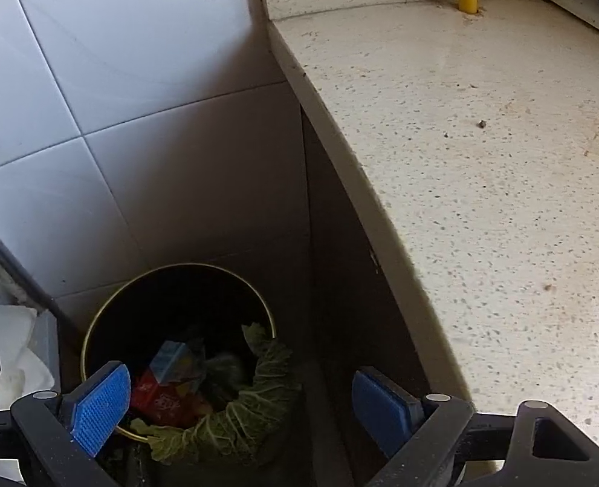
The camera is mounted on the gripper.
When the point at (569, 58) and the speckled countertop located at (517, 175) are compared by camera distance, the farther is the point at (569, 58).
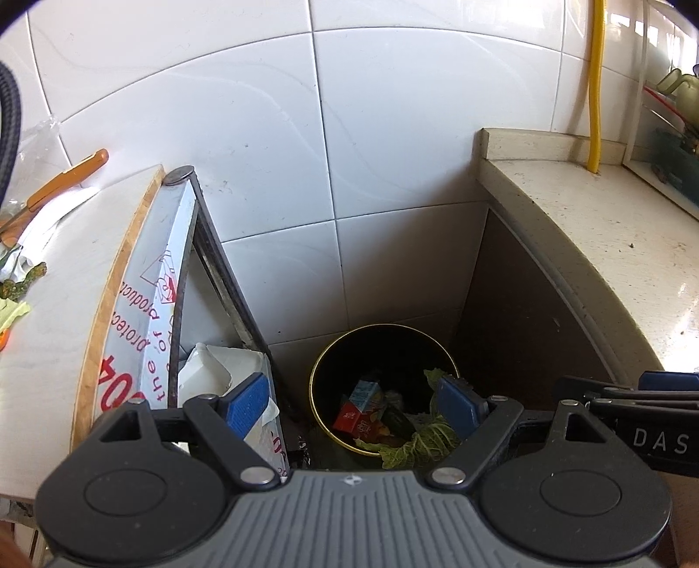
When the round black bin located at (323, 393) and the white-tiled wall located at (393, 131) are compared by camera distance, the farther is the round black bin.
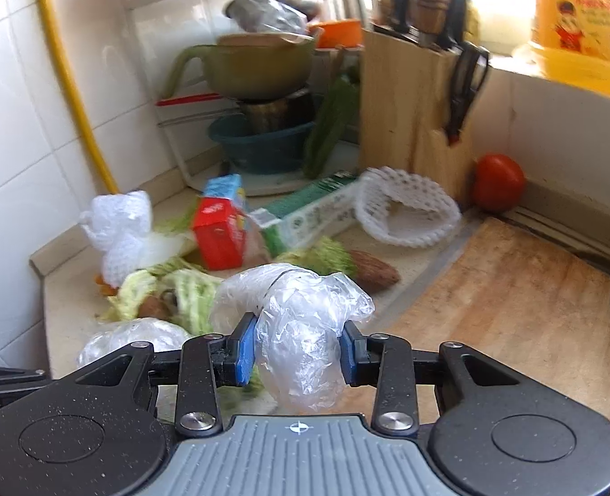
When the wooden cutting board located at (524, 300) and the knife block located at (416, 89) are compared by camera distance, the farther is the knife block.
